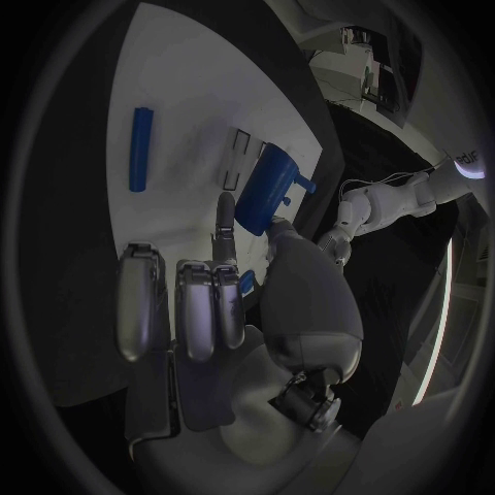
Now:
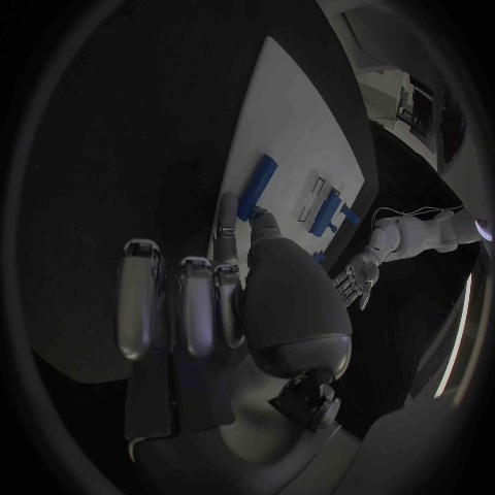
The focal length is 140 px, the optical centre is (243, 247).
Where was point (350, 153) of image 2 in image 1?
[292, 109]
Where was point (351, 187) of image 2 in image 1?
[303, 153]
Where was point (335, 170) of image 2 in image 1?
[272, 128]
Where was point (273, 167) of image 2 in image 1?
[154, 119]
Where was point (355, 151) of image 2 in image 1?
[300, 109]
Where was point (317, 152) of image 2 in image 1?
[233, 102]
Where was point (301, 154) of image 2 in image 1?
[208, 105]
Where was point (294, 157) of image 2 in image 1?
[196, 109]
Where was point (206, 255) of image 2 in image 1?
[115, 241]
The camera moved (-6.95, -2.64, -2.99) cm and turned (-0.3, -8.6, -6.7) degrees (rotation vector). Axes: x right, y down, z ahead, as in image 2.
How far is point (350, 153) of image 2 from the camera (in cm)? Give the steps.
Same point in image 1: (292, 109)
Lens distortion: too large to triangulate
Depth by eye ≈ 18.2 cm
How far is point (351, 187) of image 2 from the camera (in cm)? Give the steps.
Same point in image 1: (303, 153)
Lens distortion: too large to triangulate
Depth by eye ≈ 25.0 cm
